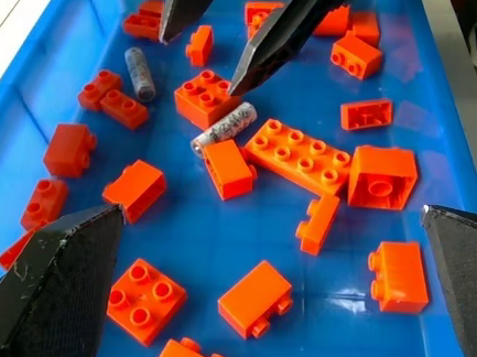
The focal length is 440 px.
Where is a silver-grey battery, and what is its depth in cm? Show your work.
Pixel: (232, 123)
Edge pixels: (195, 151), (254, 108)
Size in pixels = sqrt((254 - 195)**2 + (151 - 108)**2) = 73 px
Physical size ~ 4.5 cm
Distance = focal length * physical size / size in pixels = 440 * 4.5 / 73 = 27.1 cm
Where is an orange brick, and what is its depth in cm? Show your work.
Pixel: (260, 294)
Edge pixels: (232, 325), (283, 276)
Size in pixels = sqrt((283 - 232)**2 + (325 - 276)**2) = 71 px
Physical size ~ 3.1 cm
Distance = focal length * physical size / size in pixels = 440 * 3.1 / 71 = 19.2 cm
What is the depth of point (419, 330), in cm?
19.7
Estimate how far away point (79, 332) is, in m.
0.07
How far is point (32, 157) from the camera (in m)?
0.24
